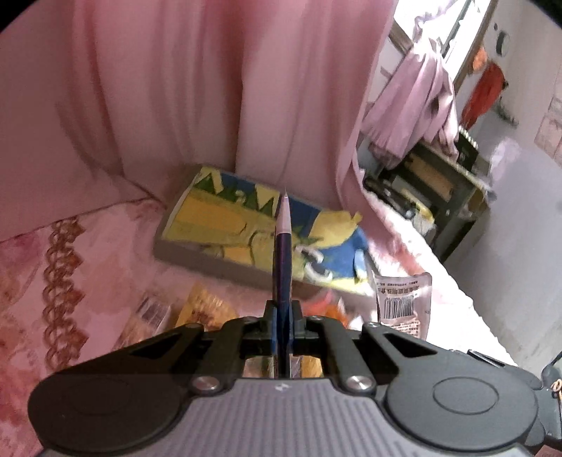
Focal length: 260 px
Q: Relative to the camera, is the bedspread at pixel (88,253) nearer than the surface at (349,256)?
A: Yes.
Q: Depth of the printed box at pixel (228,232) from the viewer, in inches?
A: The printed box at pixel (228,232) sits about 16.3 in away.
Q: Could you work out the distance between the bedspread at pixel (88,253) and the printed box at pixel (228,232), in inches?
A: Looks like 8.7 in.
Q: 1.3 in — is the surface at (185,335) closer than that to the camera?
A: No.
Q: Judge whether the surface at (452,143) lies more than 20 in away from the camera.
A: Yes.
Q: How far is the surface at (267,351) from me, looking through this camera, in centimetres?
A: Around 9.4 cm.
